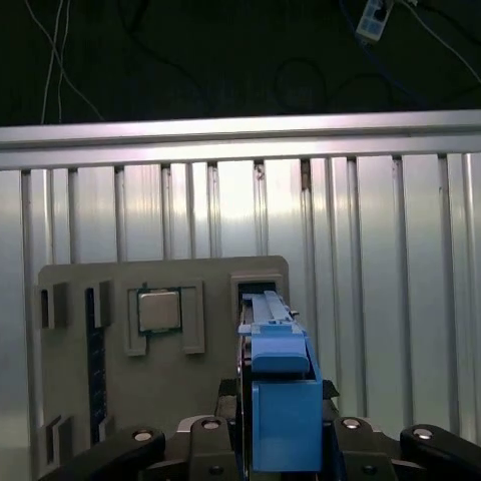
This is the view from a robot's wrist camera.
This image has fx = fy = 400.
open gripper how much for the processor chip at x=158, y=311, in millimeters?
32 millimeters.
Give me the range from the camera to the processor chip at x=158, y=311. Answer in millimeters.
320 millimeters.
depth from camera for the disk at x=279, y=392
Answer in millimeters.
118 millimeters.
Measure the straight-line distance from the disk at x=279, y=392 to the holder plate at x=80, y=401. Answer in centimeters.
26.8 centimeters.
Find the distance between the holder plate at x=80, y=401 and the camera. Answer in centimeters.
32.6 centimeters.
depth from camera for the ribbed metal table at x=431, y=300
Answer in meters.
0.343 meters.
